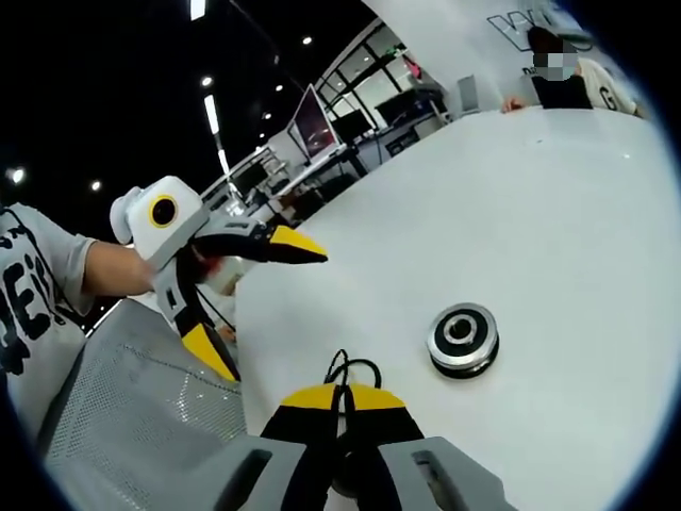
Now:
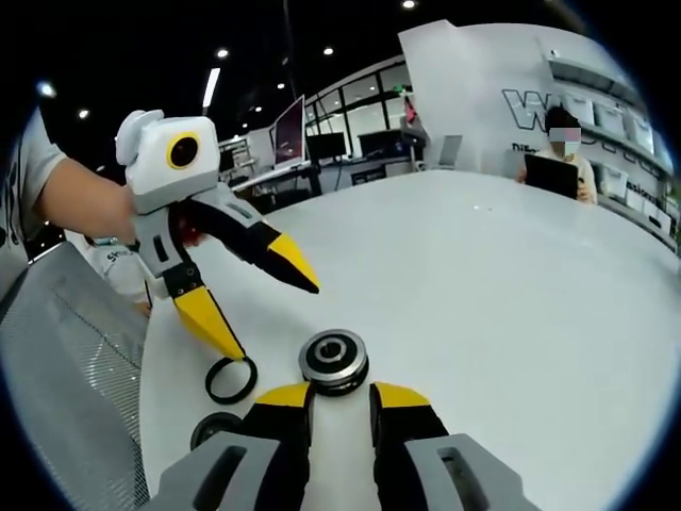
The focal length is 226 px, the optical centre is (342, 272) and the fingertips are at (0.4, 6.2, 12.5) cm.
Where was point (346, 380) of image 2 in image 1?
[483, 358]
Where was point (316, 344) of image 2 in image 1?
[444, 324]
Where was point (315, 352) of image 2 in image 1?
[444, 334]
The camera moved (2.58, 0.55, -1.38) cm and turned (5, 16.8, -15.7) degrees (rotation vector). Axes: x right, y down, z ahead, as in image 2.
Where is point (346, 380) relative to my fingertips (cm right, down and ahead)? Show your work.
Match in image 1: (483, 358)
Lens distortion: too large to triangulate
Estimated depth ≈ 11.7 cm
Right of the camera ≈ 0.2 cm
Down from the camera ≈ 6.1 cm
Offset = (right, down, depth) − fingertips = (0.2, 6.1, 11.7) − (0.4, 6.2, 12.5) = (-0.2, -0.1, -0.8) cm
Would closing now pinch that exact spot? yes
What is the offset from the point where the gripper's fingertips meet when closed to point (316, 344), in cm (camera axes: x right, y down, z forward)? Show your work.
Match in image 1: (444, 324)
Lens distortion: too large to triangulate
Estimated depth ≈ 13.8 cm
Right of the camera ≈ -1.6 cm
Down from the camera ≈ 4.6 cm
Offset = (right, down, depth) − fingertips = (-1.6, 4.6, 13.8) − (0.4, 6.2, 12.5) = (-2.0, -1.6, 1.3) cm
Would closing now pinch that exact spot? maybe
